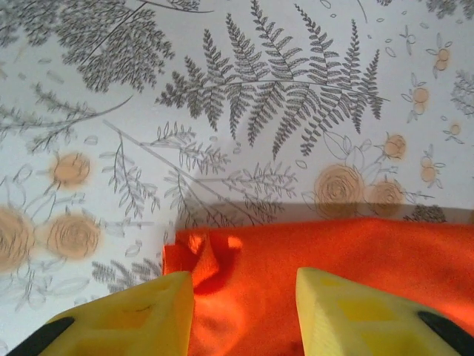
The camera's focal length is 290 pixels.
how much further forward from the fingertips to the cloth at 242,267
Roughly 5.9 cm
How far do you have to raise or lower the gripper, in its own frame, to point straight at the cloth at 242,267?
4.8 cm down
